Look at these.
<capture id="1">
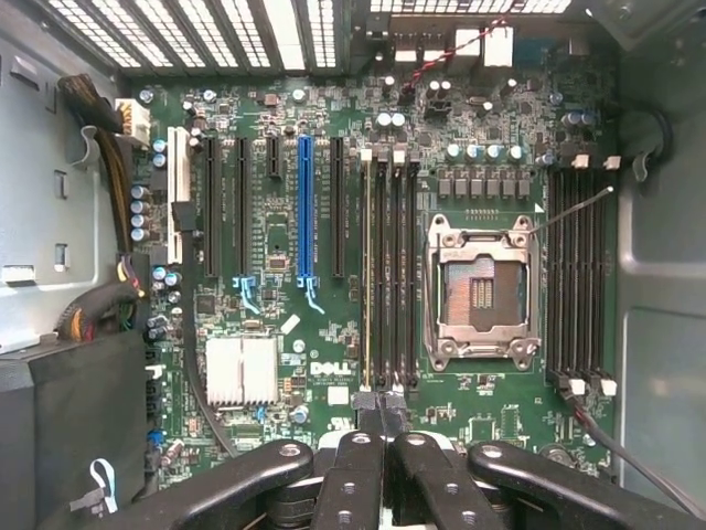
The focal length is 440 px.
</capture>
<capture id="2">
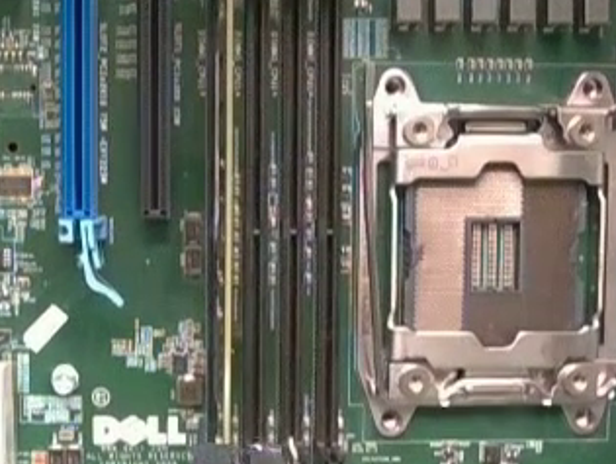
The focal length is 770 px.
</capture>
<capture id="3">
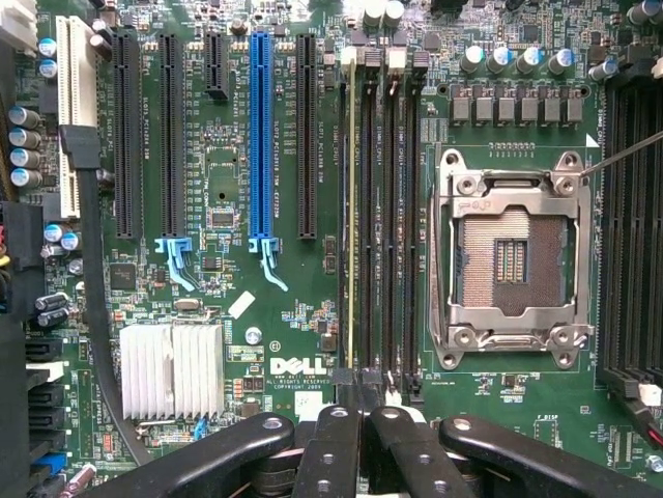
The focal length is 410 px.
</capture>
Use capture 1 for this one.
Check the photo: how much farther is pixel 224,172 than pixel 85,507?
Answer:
The difference in camera distance, pixel 224,172 minus pixel 85,507, is 9.6 centimetres.
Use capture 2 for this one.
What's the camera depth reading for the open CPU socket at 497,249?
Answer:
From the lens, the open CPU socket at 497,249 is about 22.8 centimetres away.
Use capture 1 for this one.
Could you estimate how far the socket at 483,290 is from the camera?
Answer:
The distance between the lens and the socket at 483,290 is 28.8 centimetres.
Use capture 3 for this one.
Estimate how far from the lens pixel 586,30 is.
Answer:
Pixel 586,30 has a depth from the camera of 18.9 centimetres.
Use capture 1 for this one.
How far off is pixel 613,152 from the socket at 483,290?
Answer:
The direct distance between the socket at 483,290 and pixel 613,152 works out to 13.0 centimetres.
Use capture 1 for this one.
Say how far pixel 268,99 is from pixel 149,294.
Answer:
The distance from pixel 268,99 to pixel 149,294 is 15.0 centimetres.
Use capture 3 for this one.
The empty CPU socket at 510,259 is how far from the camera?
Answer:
The camera sees the empty CPU socket at 510,259 at a depth of 19.1 centimetres.
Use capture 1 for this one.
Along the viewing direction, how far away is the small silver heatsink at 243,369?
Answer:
From the lens, the small silver heatsink at 243,369 is about 28.1 centimetres away.
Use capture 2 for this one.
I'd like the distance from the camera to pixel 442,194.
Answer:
From the look of it, pixel 442,194 is 22.4 centimetres from the camera.
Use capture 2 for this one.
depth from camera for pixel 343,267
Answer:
The depth of pixel 343,267 is 22.3 centimetres.
